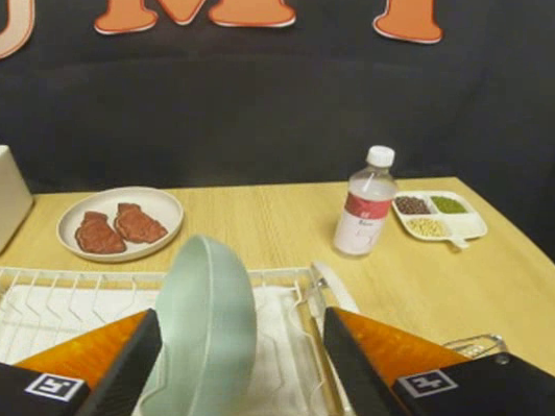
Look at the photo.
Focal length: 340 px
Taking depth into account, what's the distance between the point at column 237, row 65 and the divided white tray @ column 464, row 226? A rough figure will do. 51 cm
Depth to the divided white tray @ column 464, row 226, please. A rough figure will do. 54 cm
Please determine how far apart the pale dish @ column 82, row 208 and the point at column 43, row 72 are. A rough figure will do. 27 cm
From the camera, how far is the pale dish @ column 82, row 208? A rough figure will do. 48 cm
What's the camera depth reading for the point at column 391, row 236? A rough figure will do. 51 cm
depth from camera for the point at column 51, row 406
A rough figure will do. 5 cm
